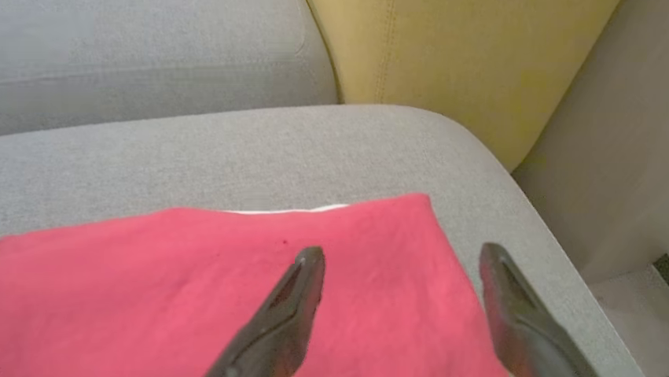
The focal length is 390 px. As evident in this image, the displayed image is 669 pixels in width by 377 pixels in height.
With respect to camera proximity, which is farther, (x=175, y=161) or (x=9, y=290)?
(x=175, y=161)

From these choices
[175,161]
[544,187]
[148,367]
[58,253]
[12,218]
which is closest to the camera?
[148,367]

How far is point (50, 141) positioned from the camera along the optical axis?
307mm

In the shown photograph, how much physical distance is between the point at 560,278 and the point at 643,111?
0.319 meters

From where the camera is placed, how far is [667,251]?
1.994 feet

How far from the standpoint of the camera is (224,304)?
0.147 metres

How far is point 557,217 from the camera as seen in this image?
595 mm

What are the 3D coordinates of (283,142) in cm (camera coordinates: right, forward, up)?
(-3.8, 31.2, 3.5)

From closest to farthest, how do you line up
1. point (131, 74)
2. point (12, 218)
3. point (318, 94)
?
point (12, 218) < point (131, 74) < point (318, 94)

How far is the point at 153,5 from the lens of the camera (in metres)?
0.456

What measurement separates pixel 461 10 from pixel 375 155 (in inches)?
7.20

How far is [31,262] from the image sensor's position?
158 millimetres

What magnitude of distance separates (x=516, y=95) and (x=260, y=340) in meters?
0.490

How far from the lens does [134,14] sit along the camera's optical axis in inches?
17.50

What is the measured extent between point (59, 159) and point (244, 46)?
22.5 centimetres

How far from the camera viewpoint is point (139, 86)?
0.419m

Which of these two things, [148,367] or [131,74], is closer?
[148,367]

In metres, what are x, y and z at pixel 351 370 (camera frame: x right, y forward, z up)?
(0.006, 0.137, -0.067)

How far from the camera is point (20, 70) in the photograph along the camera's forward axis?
15.79 inches

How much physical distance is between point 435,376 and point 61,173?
0.869 ft

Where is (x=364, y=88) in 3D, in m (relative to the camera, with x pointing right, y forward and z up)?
(0.036, 0.466, 0.117)

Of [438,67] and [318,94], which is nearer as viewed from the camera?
[438,67]

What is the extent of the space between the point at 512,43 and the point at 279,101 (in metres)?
0.266
